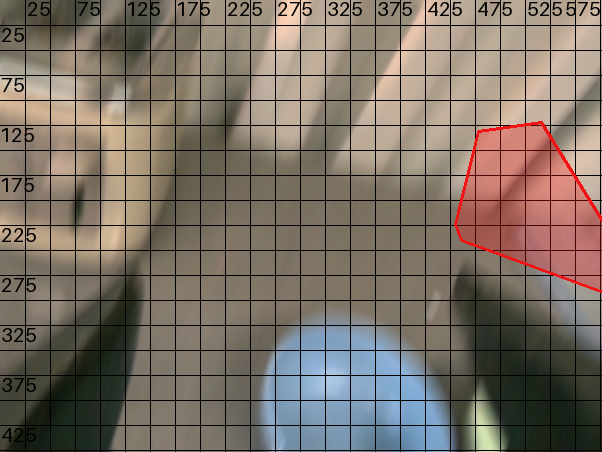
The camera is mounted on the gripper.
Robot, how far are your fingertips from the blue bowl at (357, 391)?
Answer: Around 290 mm to the blue bowl at (357, 391).
